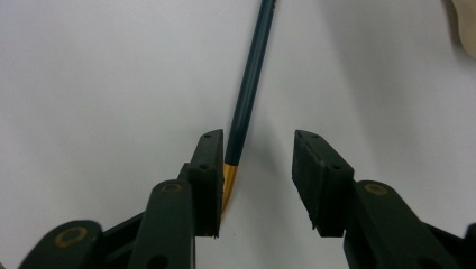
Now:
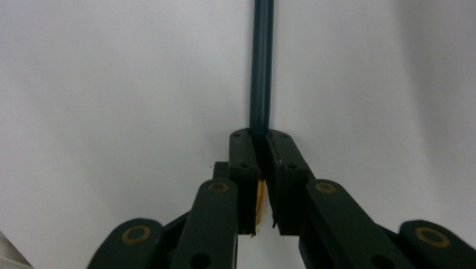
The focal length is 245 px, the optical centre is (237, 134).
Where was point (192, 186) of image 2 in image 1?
hidden
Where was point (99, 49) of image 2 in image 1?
[90, 77]
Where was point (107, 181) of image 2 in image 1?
[95, 193]
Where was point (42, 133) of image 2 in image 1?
[37, 152]
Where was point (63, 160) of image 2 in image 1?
[55, 176]
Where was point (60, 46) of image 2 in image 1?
[56, 75]
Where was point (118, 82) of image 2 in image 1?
[107, 104]
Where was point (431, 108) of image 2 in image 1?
[371, 116]
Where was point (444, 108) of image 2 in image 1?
[381, 116]
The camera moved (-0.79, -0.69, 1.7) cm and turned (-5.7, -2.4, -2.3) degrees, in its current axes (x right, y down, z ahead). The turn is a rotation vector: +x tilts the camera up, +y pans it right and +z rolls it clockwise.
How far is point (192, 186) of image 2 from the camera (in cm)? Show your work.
Same point in image 1: hidden, so can't triangulate
Estimated depth ≈ 11.4 cm
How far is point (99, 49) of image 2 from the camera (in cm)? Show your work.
Same point in image 1: (90, 77)
Lens distortion: small
Corrected for the turn = (90, 77) rotated by (5.7, 2.4, 2.3) degrees = (102, 47)
Parallax in x = 102 - 99 = 3 px, too small to triangulate
Estimated depth ≈ 9.6 cm
